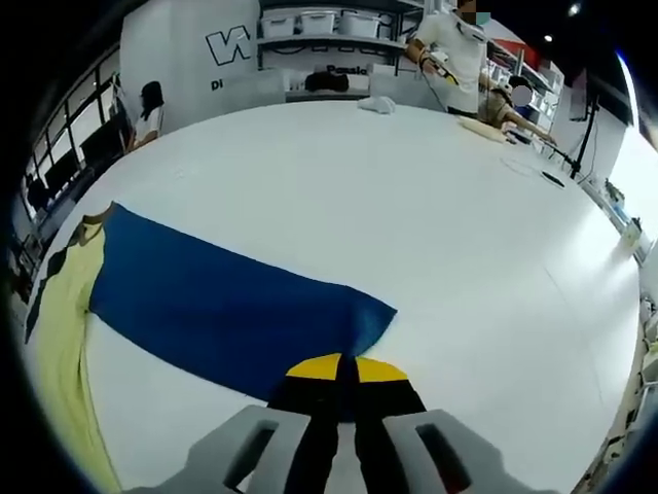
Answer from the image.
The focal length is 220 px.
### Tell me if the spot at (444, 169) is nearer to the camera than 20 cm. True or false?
false

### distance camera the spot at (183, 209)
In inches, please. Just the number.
10.1

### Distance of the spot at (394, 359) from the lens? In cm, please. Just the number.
13.1

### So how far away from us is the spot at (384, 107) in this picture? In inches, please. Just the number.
23.6

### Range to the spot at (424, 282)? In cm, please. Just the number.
17.2

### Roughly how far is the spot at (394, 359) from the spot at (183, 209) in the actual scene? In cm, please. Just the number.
33.3

